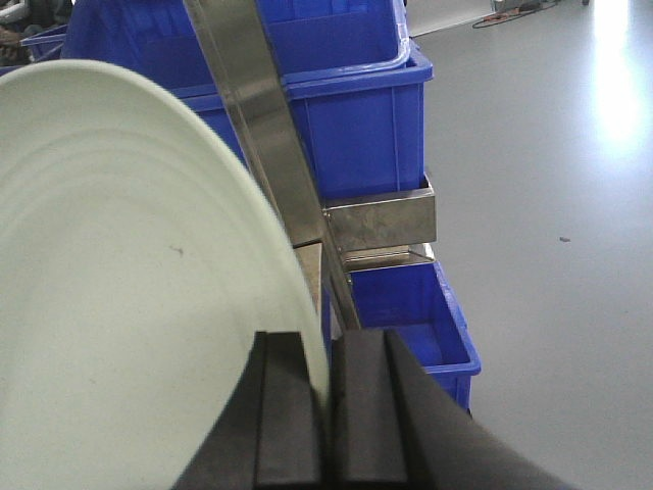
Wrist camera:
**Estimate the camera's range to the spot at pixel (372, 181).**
About 658 mm

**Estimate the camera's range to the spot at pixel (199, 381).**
About 153 mm

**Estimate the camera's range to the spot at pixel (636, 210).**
About 1671 mm

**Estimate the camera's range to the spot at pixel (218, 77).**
About 478 mm

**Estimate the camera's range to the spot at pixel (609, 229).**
About 1630 mm

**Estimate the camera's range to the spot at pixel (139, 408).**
About 162 mm

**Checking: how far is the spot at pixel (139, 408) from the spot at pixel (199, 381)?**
About 26 mm

